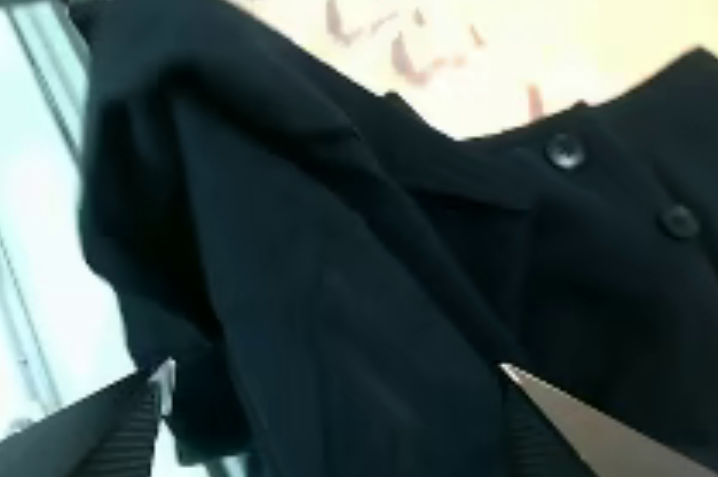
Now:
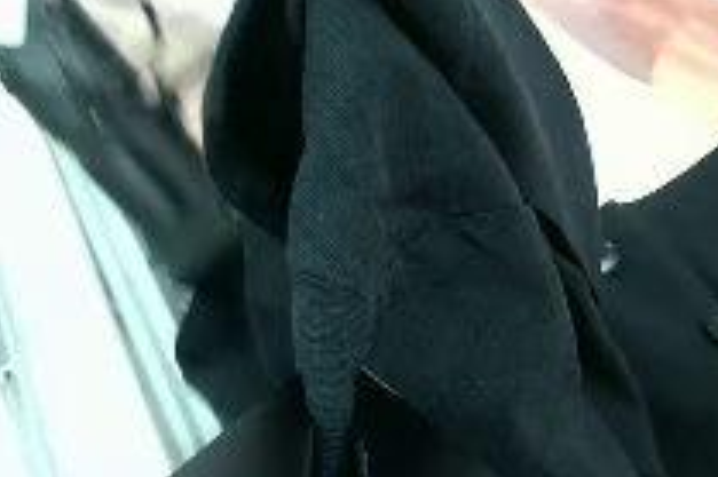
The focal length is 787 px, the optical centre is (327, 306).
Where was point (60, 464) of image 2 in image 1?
[37, 325]
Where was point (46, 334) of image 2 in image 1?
[18, 198]
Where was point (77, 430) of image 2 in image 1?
[54, 293]
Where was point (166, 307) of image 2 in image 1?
hidden
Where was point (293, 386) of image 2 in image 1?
on the gripper
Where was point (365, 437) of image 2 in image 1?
on the gripper
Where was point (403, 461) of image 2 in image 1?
on the gripper
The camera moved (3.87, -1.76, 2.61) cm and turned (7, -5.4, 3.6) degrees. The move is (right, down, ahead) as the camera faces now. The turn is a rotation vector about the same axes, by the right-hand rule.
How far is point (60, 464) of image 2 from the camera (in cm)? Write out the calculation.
In image 1: (37, 325)
Lens distortion: small
With the camera's turn undone = (37, 325) rotated by (-7, 5.4, -3.6) degrees = (121, 436)
Shift in x = 121 - 60 = 61 px
Pixels from centre = 121 - 327 = -206 px
Depth = (focal length · move right - pixels from centre · move ahead) / shift = (787 · 3.87 - (-206) · 2.61) / 61 = (3045.69 - (-537.66)) / 61 = 3583.35 / 61 = 58.7 cm
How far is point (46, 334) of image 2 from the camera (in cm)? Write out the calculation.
In image 1: (18, 198)
Lens distortion: small
With the camera's turn undone = (18, 198) rotated by (-7, 5.4, -3.6) degrees = (100, 313)
Shift in x = 100 - 46 = 54 px
Pixels from centre = 100 - 327 = -227 px
Depth = (focal length · move right - pixels from centre · move ahead) / shift = (787 · 3.87 - (-227) · 2.61) / 54 = (3045.69 - (-592.47)) / 54 = 3638.16 / 54 = 67.4 cm
